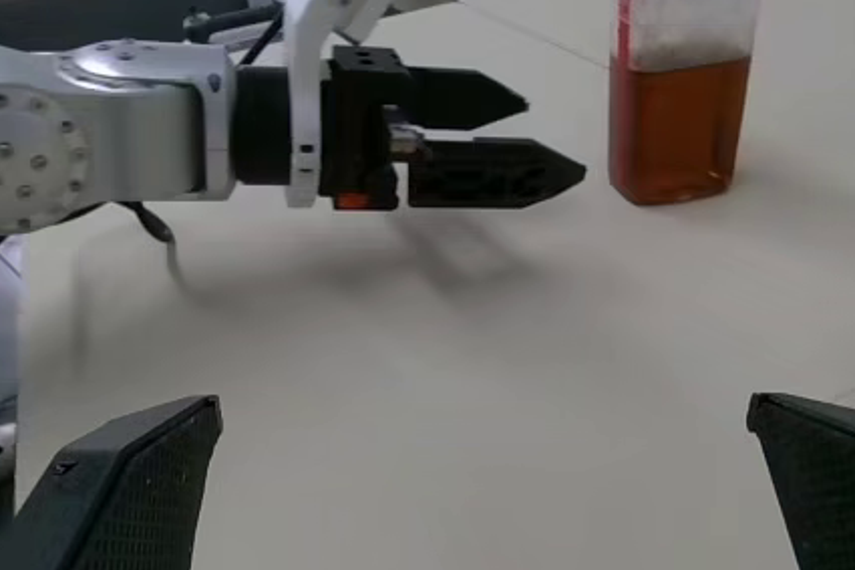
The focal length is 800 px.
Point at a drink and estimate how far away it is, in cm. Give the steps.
Location: (672, 119)
Opposite edges: (679, 69), (679, 200)
Size in the image = 200 − 69 = 131 px
True size ≈ 6.2 cm
Depth = focal length × true size / size in the image = 800 × 6.2 / 131 = 37.9 cm
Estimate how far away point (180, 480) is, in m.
0.09
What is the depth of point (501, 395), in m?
0.29
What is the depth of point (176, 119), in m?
0.30
